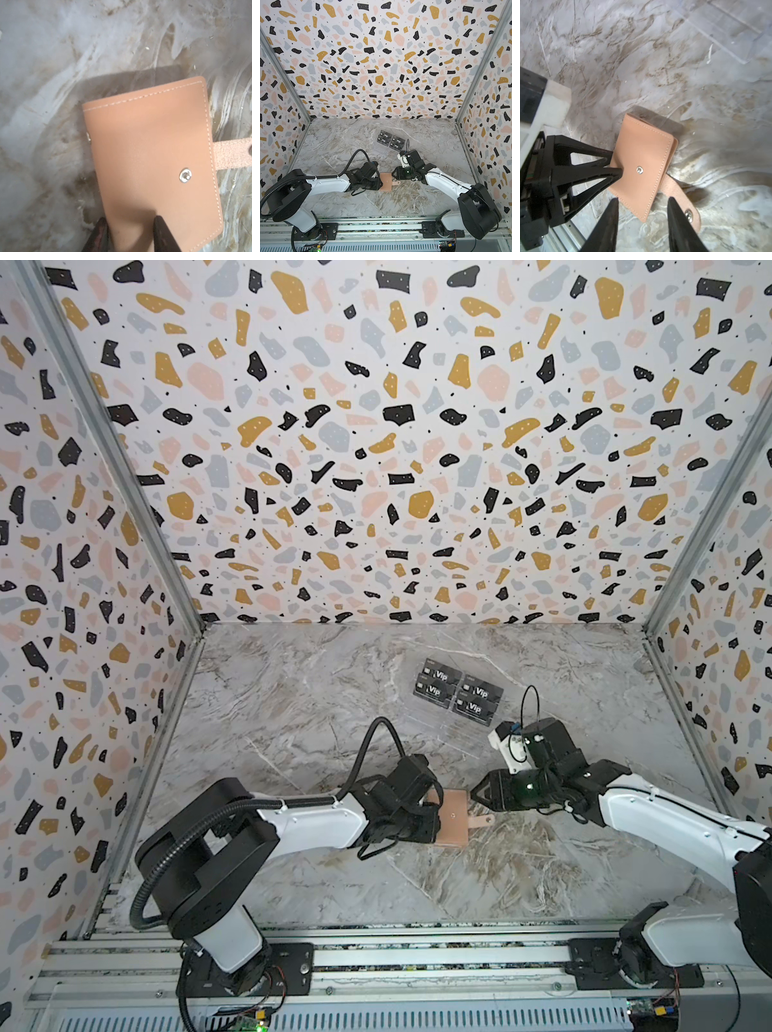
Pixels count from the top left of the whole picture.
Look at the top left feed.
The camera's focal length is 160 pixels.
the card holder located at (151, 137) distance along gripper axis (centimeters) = 1.3
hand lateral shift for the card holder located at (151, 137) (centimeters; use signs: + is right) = 1.1
